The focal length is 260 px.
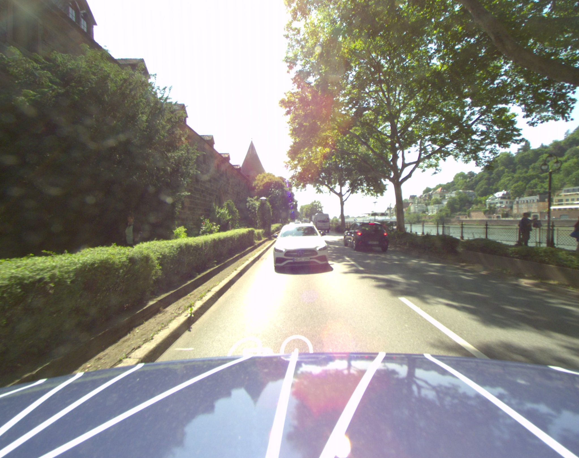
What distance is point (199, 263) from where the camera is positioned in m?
6.41

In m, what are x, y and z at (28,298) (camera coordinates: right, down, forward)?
(-2.33, 0.62, 2.37)

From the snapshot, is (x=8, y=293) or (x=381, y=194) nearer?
(x=8, y=293)

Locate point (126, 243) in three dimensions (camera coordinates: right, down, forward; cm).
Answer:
(-497, 44, 801)

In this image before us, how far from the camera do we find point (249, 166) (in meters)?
60.2

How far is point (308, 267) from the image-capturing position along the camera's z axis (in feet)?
29.7

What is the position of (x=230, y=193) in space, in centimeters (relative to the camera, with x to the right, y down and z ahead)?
(-774, -473, 3422)

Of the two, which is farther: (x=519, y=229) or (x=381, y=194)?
(x=381, y=194)

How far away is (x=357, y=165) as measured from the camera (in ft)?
119

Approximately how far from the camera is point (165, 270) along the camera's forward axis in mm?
4765

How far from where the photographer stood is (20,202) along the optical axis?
6687mm

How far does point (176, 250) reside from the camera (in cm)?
533

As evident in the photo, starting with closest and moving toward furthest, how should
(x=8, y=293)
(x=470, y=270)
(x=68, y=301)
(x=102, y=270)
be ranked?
(x=8, y=293), (x=68, y=301), (x=102, y=270), (x=470, y=270)

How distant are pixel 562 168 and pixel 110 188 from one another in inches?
640

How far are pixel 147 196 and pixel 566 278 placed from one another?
550 inches

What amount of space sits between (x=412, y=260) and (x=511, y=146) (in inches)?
669

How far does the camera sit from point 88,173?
724cm

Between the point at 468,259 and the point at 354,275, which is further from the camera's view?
the point at 468,259

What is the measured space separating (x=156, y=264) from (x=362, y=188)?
152ft

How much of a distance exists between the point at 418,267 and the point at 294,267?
444 cm

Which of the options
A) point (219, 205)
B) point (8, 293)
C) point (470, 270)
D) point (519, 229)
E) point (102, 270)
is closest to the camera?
point (8, 293)

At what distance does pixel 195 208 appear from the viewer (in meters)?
22.0

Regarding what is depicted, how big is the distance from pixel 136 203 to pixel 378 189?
42114 mm
